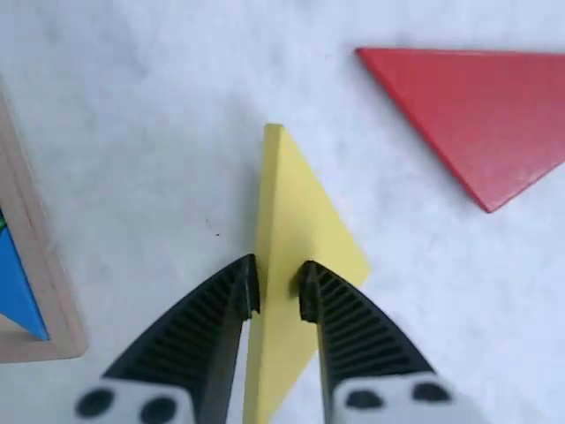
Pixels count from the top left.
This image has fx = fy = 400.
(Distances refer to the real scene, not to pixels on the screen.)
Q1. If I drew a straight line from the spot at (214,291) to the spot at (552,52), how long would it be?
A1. 12.0 cm

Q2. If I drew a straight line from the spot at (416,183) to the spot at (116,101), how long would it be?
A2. 10.0 cm

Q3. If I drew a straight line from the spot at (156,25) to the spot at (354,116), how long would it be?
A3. 6.5 cm

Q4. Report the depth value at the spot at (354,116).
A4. 12.4 cm

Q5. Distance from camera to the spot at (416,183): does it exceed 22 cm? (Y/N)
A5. N

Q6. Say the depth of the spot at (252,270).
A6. 12.0 cm

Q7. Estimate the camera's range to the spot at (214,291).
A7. 10.8 cm

